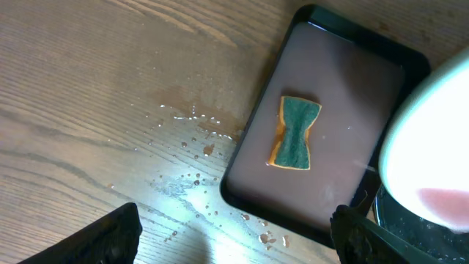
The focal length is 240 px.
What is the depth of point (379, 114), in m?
0.330
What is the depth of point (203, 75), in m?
0.331
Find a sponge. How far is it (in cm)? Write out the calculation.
Pixel: (298, 112)
Opposite edges: (288, 168), (301, 98)
Apparent span = √((301 − 288)² + (168 − 98)²) = 71 px
Physical span ≈ 9.1 cm
Distance from the camera = focal length × physical span / apparent span = 240 × 9.1 / 71 = 30.8 cm
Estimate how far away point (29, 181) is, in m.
0.333
